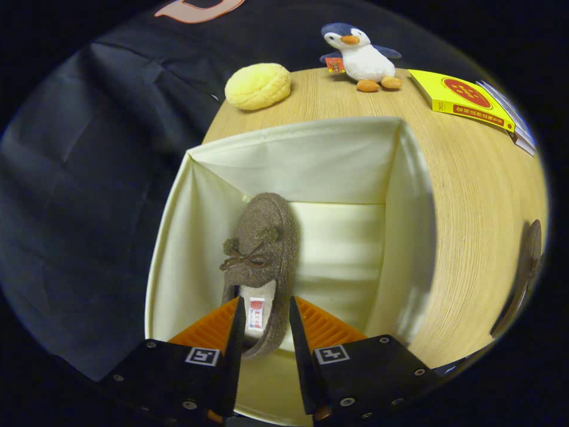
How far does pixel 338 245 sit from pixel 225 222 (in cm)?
14.1

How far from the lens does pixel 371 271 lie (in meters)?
0.211

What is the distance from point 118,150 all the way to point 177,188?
624 mm

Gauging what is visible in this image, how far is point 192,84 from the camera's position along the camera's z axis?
0.577 m

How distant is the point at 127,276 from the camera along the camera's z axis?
51.9cm

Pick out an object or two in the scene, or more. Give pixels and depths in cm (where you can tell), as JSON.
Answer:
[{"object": "brown felt shoe", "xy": [259, 237]}, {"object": "penguin plush", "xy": [361, 56]}, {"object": "yellow bun-shaped plush", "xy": [257, 85], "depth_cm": 31.4}, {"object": "yellow book", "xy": [463, 97]}, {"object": "wooden table", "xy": [472, 196]}, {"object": "cream fabric storage box", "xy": [294, 160], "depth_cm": 16.2}]

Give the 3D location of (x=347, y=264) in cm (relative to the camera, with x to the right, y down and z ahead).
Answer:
(7.9, 7.1, 22.5)

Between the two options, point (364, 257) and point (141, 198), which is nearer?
point (364, 257)

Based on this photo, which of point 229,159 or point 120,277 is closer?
point 229,159

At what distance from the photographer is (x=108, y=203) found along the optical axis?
0.462 metres

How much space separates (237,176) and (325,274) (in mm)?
171

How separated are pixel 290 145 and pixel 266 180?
0.071 metres

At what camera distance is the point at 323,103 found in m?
0.348

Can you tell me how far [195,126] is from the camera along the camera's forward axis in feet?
2.392

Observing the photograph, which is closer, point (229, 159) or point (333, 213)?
point (229, 159)

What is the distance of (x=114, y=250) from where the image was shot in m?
0.481

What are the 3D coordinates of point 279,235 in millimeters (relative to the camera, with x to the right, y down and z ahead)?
(-5, 25, 190)

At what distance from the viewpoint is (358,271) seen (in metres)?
0.217
